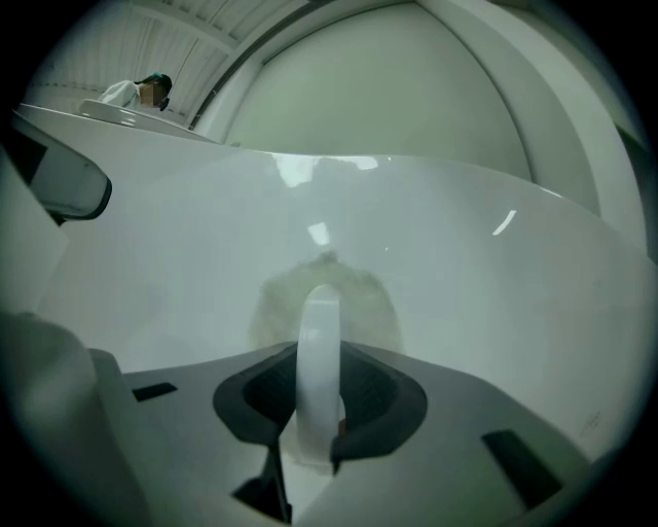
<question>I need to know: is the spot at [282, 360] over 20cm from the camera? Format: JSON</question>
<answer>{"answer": false}</answer>
